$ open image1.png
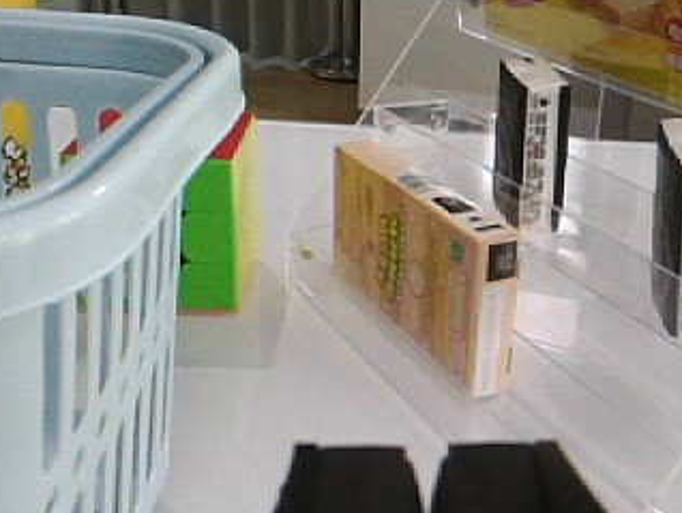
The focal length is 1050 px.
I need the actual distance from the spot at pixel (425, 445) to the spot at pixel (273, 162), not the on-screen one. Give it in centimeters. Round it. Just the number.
39
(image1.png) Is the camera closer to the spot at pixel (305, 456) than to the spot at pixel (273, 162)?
Yes
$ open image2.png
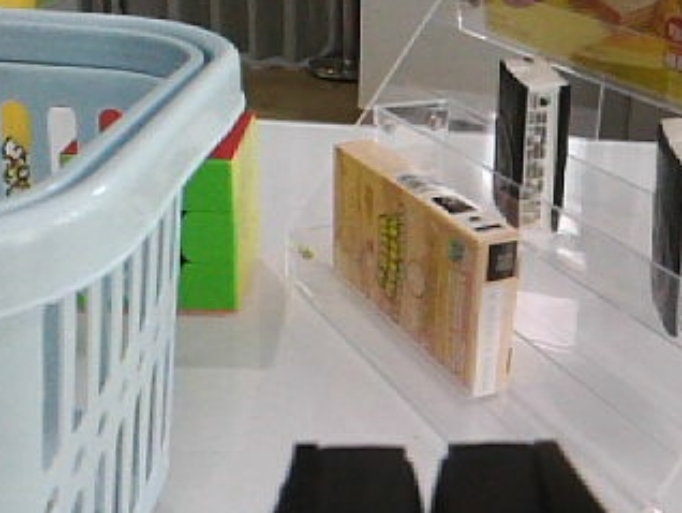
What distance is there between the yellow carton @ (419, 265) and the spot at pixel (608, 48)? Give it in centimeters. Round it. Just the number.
14
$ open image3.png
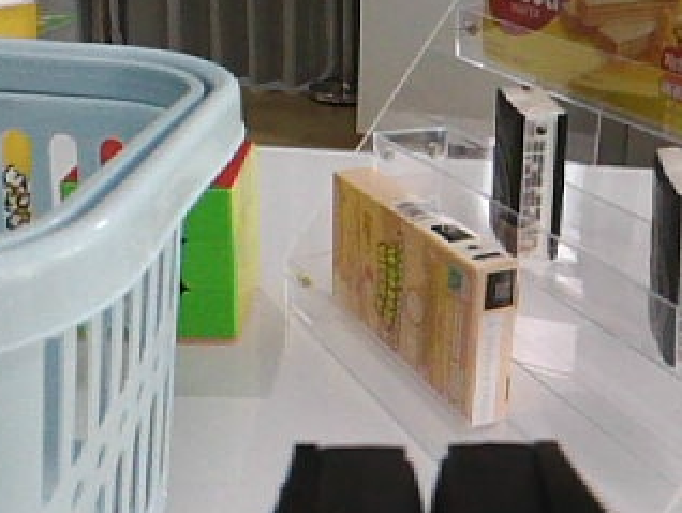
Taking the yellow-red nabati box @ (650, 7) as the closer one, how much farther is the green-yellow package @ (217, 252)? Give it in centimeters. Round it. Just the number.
10
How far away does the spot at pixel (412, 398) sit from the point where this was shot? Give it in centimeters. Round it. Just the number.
53
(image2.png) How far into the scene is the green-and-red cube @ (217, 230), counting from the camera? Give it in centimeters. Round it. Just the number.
57
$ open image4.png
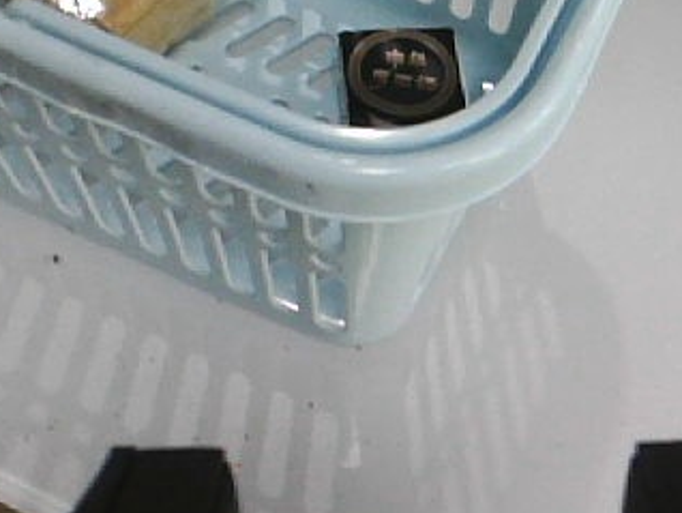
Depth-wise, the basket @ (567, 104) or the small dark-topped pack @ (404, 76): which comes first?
basket
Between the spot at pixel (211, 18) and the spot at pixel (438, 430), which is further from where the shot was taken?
spot at pixel (211, 18)
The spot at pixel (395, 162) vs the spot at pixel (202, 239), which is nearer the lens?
spot at pixel (395, 162)
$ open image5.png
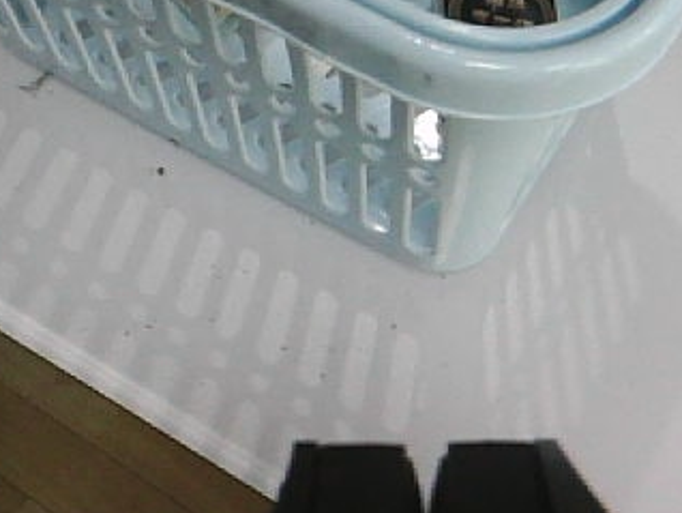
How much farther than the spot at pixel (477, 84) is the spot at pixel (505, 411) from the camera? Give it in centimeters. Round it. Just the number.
15
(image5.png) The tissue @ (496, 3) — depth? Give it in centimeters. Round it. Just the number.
48
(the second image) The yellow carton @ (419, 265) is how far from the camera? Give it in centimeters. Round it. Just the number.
52
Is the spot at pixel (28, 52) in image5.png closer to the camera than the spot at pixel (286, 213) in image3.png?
Yes
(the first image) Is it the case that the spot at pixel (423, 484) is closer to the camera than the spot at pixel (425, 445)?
Yes
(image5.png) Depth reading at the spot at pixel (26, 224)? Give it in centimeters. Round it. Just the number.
46
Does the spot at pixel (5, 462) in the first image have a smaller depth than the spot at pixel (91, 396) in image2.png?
Yes
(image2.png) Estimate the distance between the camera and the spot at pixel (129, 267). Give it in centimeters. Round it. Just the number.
32
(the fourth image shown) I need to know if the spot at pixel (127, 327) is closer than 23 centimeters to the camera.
No
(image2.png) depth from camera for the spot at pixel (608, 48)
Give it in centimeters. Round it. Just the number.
50
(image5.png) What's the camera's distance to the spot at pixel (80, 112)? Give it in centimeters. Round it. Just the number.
49
